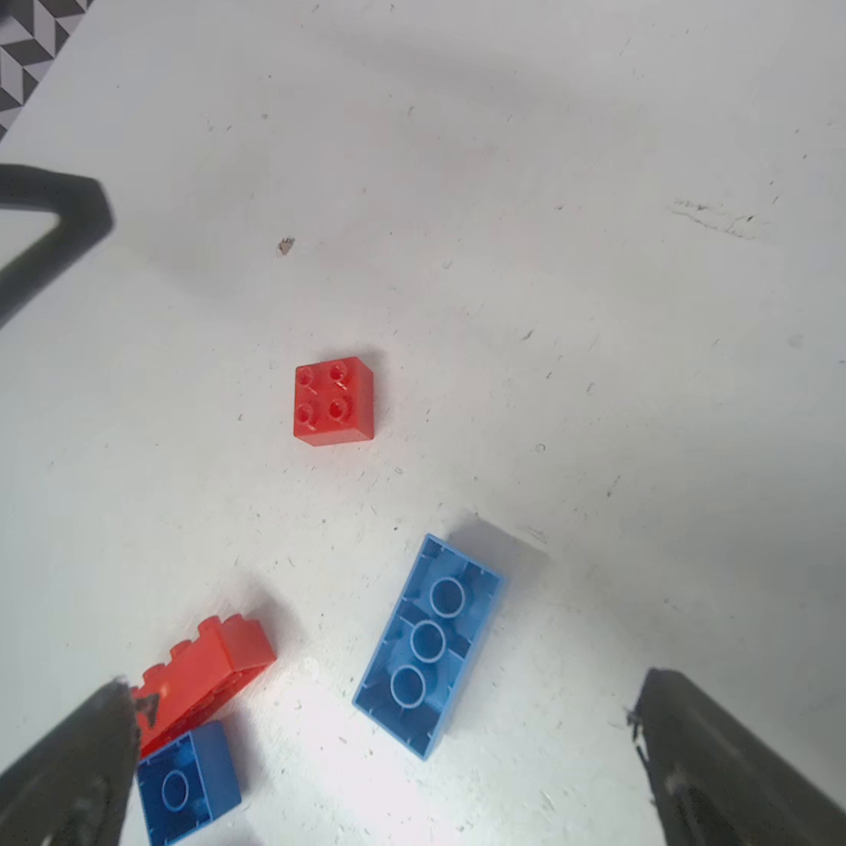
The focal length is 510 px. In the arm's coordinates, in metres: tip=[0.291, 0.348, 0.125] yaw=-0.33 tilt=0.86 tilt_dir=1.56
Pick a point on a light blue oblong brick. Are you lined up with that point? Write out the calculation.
Light blue oblong brick: pixel (430, 645)
Where the gripper would land if lowered straight down: (463, 656)
Gap right in the image ≈ -0.012 m
Gap up in the image ≈ 0.003 m
Image right, in the arm's axes = (cos(yaw), sin(yaw)) = (cos(-0.33), sin(-0.33)) = (0.946, -0.324)
Image up, in the arm's axes = (-sin(yaw), cos(yaw)) = (0.324, 0.946)
Move = gap right · image right + gap up · image up = -0.012 · (0.946, -0.324) + 0.003 · (0.324, 0.946) = (-0.010, 0.007) m
New position = tip + move = (0.291, 0.348) + (-0.010, 0.007) = (0.281, 0.355) m
Distance to move = √((-0.010)² + 0.007²) = 0.012 m
Lined up (within 0.02 m)? 0.012 < 0.02, so yes
